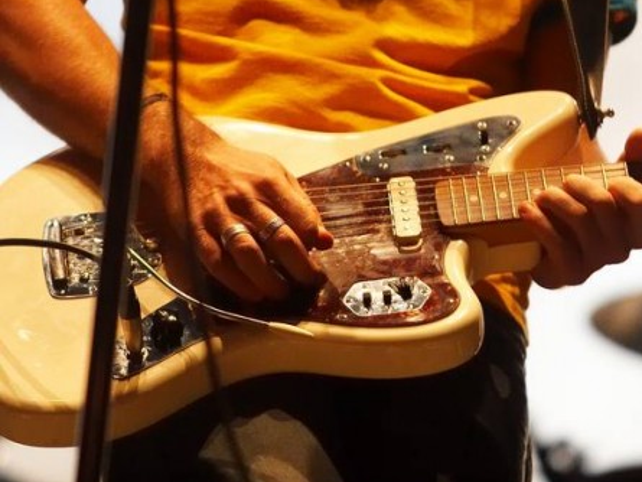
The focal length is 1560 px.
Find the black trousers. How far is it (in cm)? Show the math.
Position in the image: (349, 432)
Endpoints: (110, 461), (525, 409)
Size in pixels = √((525 - 110)² + (461 - 409)²) = 418 px
Physical size ≈ 34.6 cm
Depth = focal length · physical size / size in pixels = 1560 · 34.6 / 418 = 129.1 cm
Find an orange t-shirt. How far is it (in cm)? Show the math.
Position in the image: (351, 26)
Endpoints: (155, 12), (527, 38)
Size in pixels = √((527 - 155)² + (38 - 12)²) = 373 px
Physical size ≈ 36.1 cm
Depth = focal length · physical size / size in pixels = 1560 · 36.1 / 373 = 151.0 cm
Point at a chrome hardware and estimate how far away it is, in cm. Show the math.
Position in the image: (442, 147)
Endpoints: (359, 168), (520, 124)
Size in pixels = √((520 - 359)² + (168 - 124)²) = 167 px
Physical size ≈ 14.7 cm
Depth = focal length · physical size / size in pixels = 1560 · 14.7 / 167 = 137.3 cm
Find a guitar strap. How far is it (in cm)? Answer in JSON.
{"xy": [586, 6], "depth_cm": 146.7}
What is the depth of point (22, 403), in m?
1.200
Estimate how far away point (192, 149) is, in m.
1.330
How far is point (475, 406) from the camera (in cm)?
131.8
